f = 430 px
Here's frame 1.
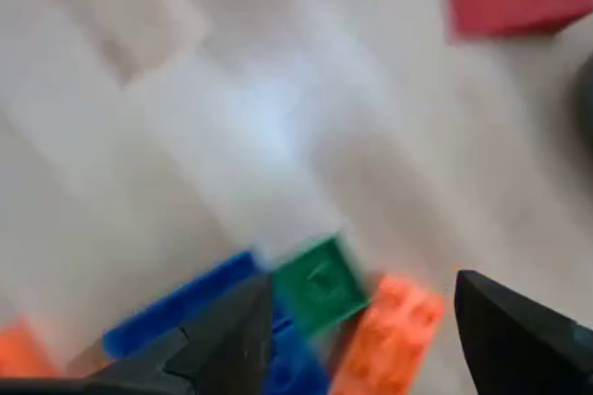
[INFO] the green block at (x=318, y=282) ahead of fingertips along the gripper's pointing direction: 5.9 centimetres
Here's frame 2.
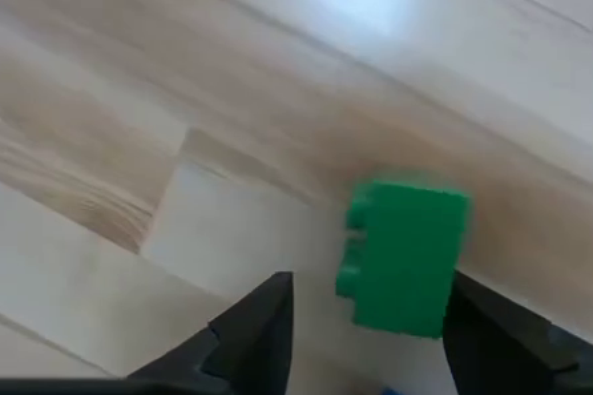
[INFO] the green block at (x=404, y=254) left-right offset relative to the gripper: 0.6 centimetres to the right
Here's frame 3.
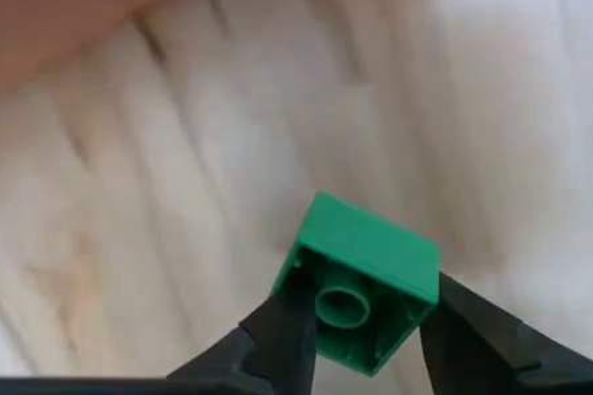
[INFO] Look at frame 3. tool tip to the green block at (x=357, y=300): 1.2 centimetres
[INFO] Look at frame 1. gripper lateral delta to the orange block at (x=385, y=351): 1.6 centimetres to the right
